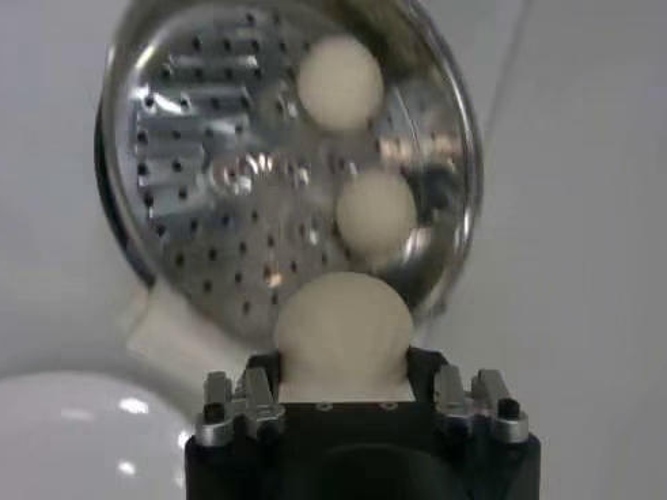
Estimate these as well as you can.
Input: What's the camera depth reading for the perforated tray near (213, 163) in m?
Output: About 0.349 m from the camera.
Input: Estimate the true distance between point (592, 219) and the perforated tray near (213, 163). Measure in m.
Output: I get 0.426 m.
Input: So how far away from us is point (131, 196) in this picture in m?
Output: Depth: 0.311 m.
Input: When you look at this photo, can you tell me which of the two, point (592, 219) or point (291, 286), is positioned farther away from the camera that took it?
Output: I think point (592, 219).
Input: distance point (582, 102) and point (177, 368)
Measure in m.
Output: Just about 0.595 m.
